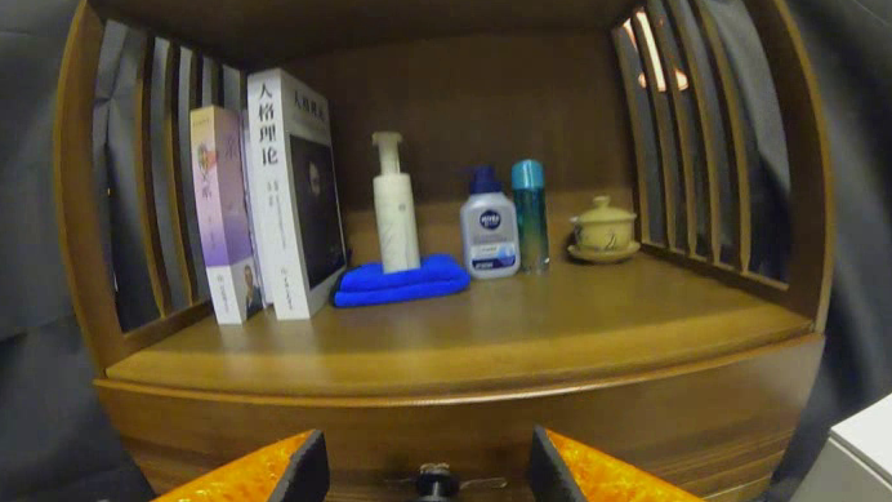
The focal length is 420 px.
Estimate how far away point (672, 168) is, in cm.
42.0
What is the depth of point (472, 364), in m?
0.247
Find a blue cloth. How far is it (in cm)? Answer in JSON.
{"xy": [369, 288], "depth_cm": 41.0}
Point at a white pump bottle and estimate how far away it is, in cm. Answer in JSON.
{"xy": [392, 185], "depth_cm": 45.1}
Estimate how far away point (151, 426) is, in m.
0.235
